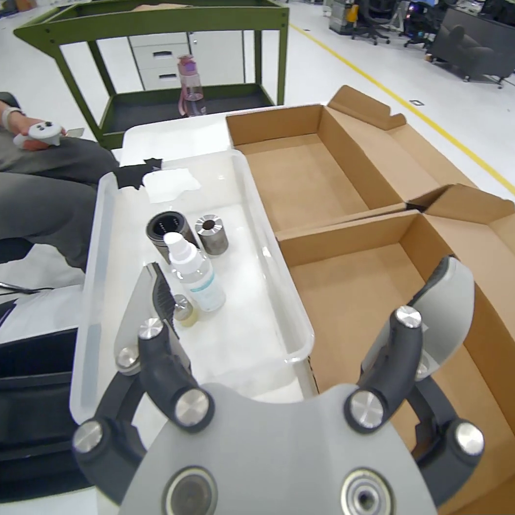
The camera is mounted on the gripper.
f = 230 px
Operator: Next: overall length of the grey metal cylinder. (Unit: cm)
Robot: Estimated 6.2 cm.
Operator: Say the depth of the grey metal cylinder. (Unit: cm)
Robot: It's roughly 32.1 cm from the lens.
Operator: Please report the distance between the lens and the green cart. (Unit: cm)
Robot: Estimated at 58.5 cm.
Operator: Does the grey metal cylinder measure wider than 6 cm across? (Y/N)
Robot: N
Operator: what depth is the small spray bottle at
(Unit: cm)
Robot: It's roughly 24.0 cm from the lens.
